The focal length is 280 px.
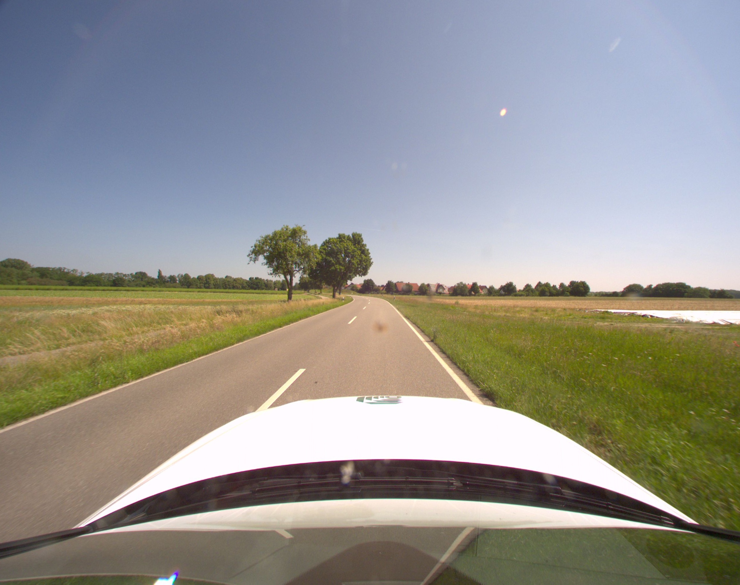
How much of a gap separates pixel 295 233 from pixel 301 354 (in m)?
20.8

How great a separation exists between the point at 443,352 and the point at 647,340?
6.51 meters

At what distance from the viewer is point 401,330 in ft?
35.9

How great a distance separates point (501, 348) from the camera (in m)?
7.17

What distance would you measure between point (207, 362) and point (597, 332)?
1141cm

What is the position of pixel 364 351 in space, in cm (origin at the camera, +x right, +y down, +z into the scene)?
(-28, 154, 714)

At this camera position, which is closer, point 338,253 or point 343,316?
point 343,316

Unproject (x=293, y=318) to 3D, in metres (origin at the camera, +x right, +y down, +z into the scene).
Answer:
(-4.41, 1.48, 14.95)

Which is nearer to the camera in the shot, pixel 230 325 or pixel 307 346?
pixel 307 346

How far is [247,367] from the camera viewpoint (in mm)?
5803

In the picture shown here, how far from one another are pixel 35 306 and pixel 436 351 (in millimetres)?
46388

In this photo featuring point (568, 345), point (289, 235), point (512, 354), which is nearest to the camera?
point (512, 354)

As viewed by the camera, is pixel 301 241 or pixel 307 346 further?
pixel 301 241

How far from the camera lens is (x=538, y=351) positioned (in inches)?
239

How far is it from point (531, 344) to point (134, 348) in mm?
9900

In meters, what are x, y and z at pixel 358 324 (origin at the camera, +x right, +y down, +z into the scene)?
(-0.79, 1.57, 12.94)

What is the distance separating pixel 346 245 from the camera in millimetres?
46761

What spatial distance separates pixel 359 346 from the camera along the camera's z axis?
25.6ft

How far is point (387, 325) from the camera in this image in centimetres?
1248

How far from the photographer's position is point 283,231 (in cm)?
2671

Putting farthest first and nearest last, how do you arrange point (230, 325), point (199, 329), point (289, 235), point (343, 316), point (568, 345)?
point (289, 235) → point (343, 316) → point (230, 325) → point (199, 329) → point (568, 345)

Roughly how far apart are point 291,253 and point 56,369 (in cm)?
1972

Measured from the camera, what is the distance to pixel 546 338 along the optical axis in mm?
7756
